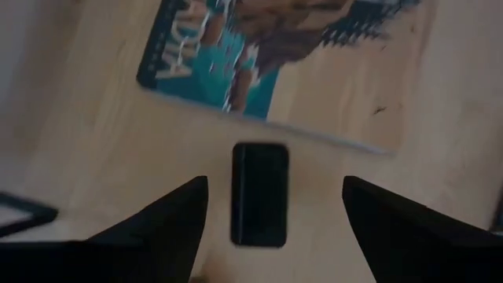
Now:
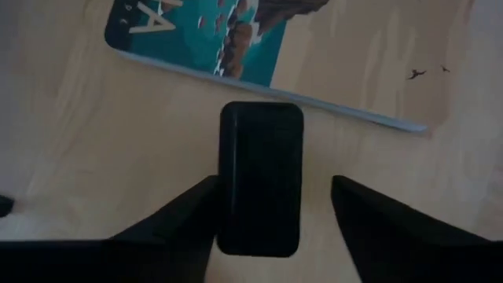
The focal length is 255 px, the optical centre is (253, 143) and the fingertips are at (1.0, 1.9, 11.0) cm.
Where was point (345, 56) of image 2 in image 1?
[325, 95]
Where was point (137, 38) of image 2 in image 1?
[162, 82]
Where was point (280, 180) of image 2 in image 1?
[274, 196]
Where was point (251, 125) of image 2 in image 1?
[254, 159]
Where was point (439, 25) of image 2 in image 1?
[397, 71]
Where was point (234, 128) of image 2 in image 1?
[242, 160]
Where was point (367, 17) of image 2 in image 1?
[342, 65]
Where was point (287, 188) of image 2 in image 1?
[279, 201]
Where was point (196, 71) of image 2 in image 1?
[209, 107]
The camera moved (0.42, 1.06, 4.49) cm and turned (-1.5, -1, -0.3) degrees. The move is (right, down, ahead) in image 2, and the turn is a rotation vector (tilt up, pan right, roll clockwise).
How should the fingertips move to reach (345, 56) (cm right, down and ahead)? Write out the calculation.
In image 1: (325, 95)
Lens distortion: small
Corrected for the turn = (325, 95) rotated by (1.5, 1, 0.3) degrees = (330, 88)
Disparity in y = 88 - 56 = 32 px
Pixels from centre = 88 - 143 = -55 px
Depth = (focal length × move down - pixels from centre × move ahead) / disparity = (255 × 1.06 - (-55) × 4.49) / 32 = (270.3 - (-246.95)) / 32 = 517.25 / 32 = 16.2 cm
Right of the camera = (x - centre x) × depth / focal length = (345 - 253) × 16.2 / 255 = 5.8 cm
Down from the camera = (y - centre y) × depth / focal length = (56 - 143) × 16.2 / 255 = -5.5 cm
Offset = (right, down, depth) - fingertips = (5.8, -5.5, 16.2) - (1.0, 1.9, 11.0) = (4.8, -7.4, 5.2) cm
Would closing now pinch that exact spot? no
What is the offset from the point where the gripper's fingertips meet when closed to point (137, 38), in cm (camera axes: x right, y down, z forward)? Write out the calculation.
In image 1: (162, 82)
Lens distortion: small
Corrected for the turn = (162, 82) rotated by (1.5, 1, 0.3) degrees = (167, 75)
Disparity in y = 75 - 38 = 37 px
Pixels from centre = 75 - 143 = -68 px
Depth = (focal length × move down - pixels from centre × move ahead) / disparity = (255 × 1.06 - (-68) × 4.49) / 37 = (270.3 - (-305.32)) / 37 = 575.62 / 37 = 15.6 cm
Right of the camera = (x - centre x) × depth / focal length = (137 - 253) × 15.6 / 255 = -7.1 cm
Down from the camera = (y - centre y) × depth / focal length = (38 - 143) × 15.6 / 255 = -6.4 cm
Offset = (right, down, depth) - fingertips = (-7.1, -6.4, 15.6) - (1.0, 1.9, 11.0) = (-8.1, -8.3, 4.6) cm
Would closing now pinch that exact spot? no
